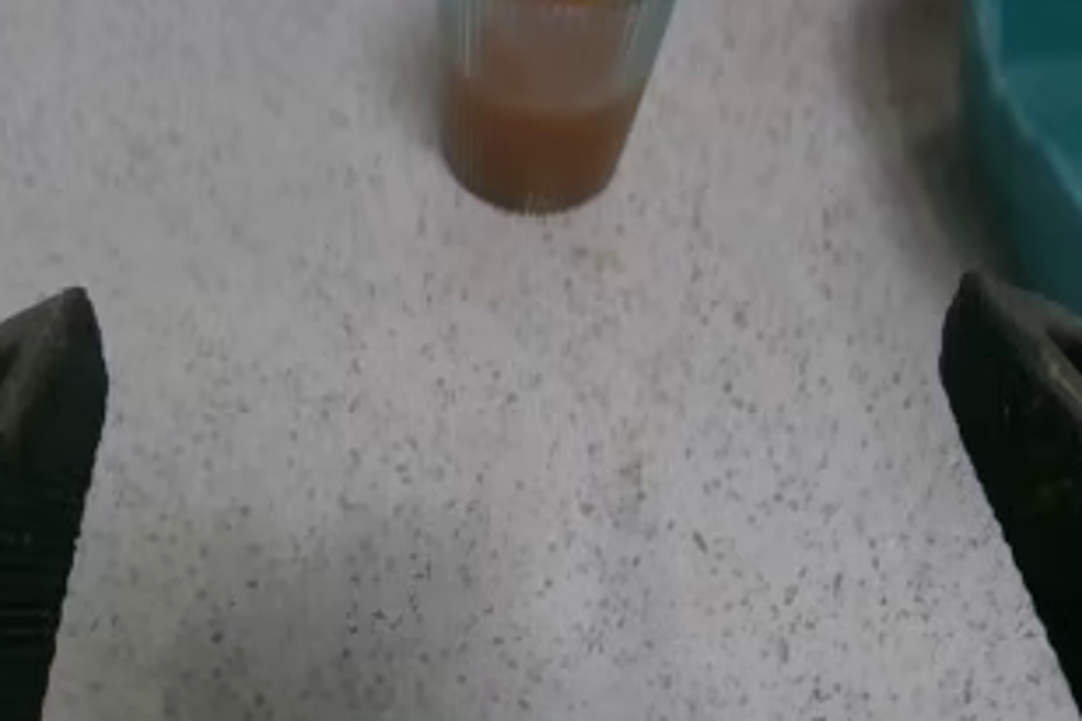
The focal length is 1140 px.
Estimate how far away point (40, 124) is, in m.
0.45
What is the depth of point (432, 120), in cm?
46.2
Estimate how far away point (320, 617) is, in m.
0.35
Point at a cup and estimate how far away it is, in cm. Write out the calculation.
Position in the image: (558, 12)
Edges: (439, 28), (667, 28)
Size in pixels = 667 - 439 = 228 px
Actual size: about 7.5 cm
Depth = focal length * actual size / size in pixels = 1140 * 7.5 / 228 = 37.5 cm
